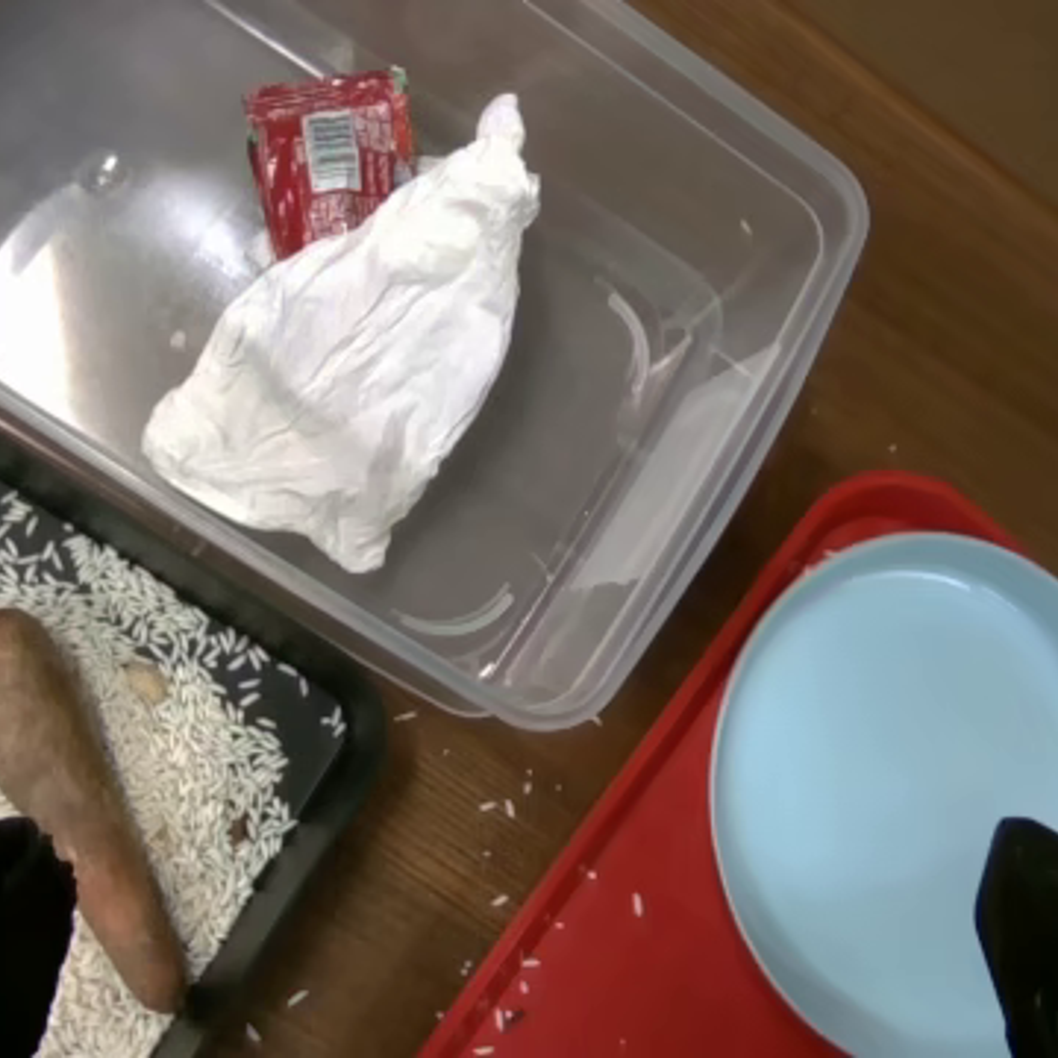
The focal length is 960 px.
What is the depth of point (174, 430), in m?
0.303
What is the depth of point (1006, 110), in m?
0.430
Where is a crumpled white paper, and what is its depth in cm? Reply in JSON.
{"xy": [365, 336], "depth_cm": 29.9}
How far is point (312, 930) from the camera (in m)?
0.299
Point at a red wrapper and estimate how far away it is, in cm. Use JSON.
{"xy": [327, 154], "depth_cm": 31.6}
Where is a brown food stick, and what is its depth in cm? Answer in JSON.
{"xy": [54, 780], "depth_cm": 26.5}
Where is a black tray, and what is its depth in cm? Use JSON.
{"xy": [330, 733], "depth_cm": 31.0}
